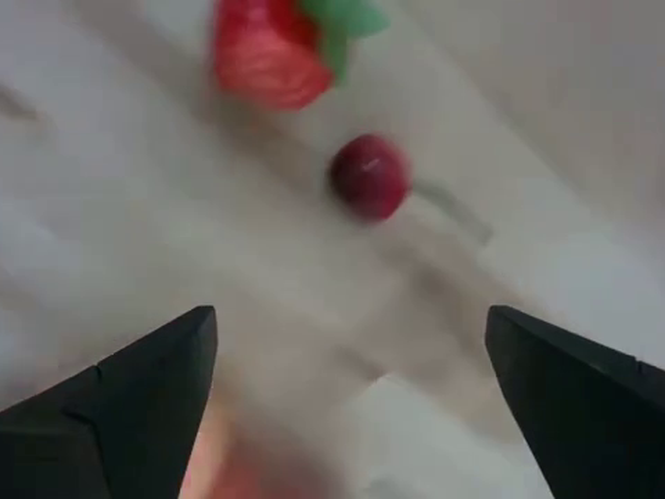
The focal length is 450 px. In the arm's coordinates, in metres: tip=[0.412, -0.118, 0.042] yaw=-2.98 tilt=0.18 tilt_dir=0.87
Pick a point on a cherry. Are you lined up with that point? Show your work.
Cherry: pixel (369, 176)
Going straight down, the gripper lands at: (373, 242)
Offset right in the picture ~ -0.001 m
Offset up in the picture ~ 0.029 m
Picture right, in the arm's axes = (cos(yaw), sin(yaw)) = (cos(-2.98), sin(-2.98)) = (-0.987, -0.161)
Picture up, in the arm's axes = (-sin(yaw), cos(yaw)) = (0.161, -0.987)
Move = offset right * picture right + offset up * picture up = -0.001 * (-0.987, -0.161) + 0.029 * (0.161, -0.987) = (0.006, -0.028) m
New position = tip + move = (0.412, -0.118) + (0.006, -0.028) = (0.418, -0.146) m
Length of the move = sqrt(0.006**2 + (-0.028)**2) = 0.029 m
Lined up (within 0.02 m)? 0.029 >= 0.02, so no
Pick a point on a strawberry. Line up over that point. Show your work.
Strawberry: pixel (276, 50)
Going straight down, the gripper lands at: (373, 242)
Offset right in the picture ~ -0.024 m
Offset up in the picture ~ 0.060 m
Picture right, in the arm's axes = (cos(yaw), sin(yaw)) = (cos(-2.98), sin(-2.98)) = (-0.987, -0.161)
Picture up, in the arm's axes = (-sin(yaw), cos(yaw)) = (0.161, -0.987)
Move = offset right * picture right + offset up * picture up = -0.024 * (-0.987, -0.161) + 0.060 * (0.161, -0.987) = (0.033, -0.055) m
New position = tip + move = (0.412, -0.118) + (0.033, -0.055) = (0.445, -0.173) m
Length of the move = sqrt(0.033**2 + (-0.055)**2) = 0.064 m
Already lined up (within 0.02 m)? 0.064 >= 0.02, so no
